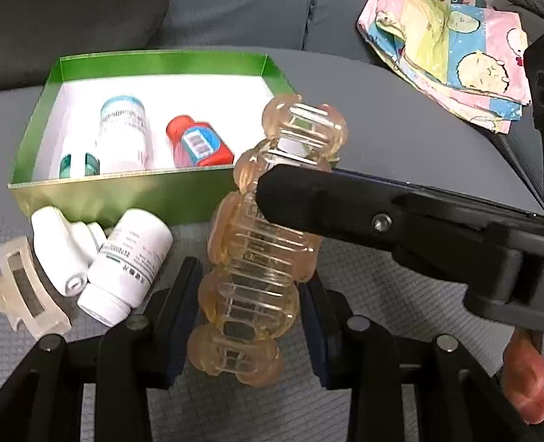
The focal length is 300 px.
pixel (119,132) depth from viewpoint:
23 centimeters
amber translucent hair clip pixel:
(258,257)
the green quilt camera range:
not in view
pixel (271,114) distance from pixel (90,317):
19 centimeters
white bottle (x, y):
(122,135)
